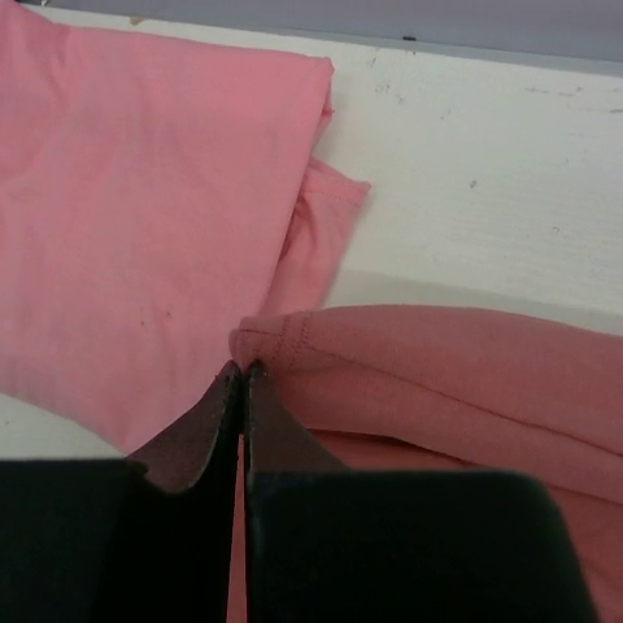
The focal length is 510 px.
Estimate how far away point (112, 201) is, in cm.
26.4
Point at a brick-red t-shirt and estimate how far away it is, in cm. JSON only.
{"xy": [469, 377], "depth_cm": 19.8}
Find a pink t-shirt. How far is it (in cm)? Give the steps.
Location: (91, 221)
Opposite edges: (36, 403), (194, 43)
Span in the image = sqrt((194 - 36)^2 + (403 - 43)^2) = 393 px
Physical span ≈ 21.0 cm
Depth = focal length * physical span / span in the image = 510 * 21.0 / 393 = 27.3 cm
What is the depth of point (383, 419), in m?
0.199
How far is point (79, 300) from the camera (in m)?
0.251
